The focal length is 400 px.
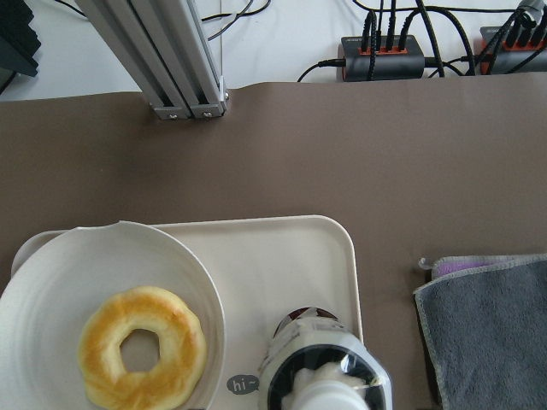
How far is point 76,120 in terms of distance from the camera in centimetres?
39.3

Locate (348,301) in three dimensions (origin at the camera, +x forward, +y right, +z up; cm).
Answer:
(34.8, 6.5, -8.7)

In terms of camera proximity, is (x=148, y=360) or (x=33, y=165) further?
(x=33, y=165)

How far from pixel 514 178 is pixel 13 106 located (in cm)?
49.3

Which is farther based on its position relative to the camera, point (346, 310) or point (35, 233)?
point (35, 233)

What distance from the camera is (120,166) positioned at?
1.252 feet

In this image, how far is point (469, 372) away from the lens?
0.326 meters

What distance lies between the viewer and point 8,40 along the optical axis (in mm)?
457

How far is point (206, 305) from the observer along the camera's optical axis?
1.112 ft

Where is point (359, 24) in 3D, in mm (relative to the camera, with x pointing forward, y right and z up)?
(520, 112, 236)

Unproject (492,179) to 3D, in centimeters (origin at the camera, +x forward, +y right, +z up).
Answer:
(36.6, 20.2, 2.2)

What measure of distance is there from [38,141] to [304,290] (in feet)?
0.976

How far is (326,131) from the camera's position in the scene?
1.251 ft

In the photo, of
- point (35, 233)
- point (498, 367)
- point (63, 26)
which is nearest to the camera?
point (498, 367)

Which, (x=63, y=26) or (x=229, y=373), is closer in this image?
(x=229, y=373)

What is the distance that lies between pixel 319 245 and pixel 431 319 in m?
0.114

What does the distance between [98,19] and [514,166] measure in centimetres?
36.4

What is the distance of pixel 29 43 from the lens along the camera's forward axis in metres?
0.498

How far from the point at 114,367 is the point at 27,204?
180mm

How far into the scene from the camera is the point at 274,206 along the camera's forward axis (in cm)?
36.8

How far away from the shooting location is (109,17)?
9.83 inches

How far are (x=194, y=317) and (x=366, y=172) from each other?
0.663 feet

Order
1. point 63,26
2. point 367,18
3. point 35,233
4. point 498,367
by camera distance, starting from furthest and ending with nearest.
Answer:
1. point 63,26
2. point 367,18
3. point 35,233
4. point 498,367
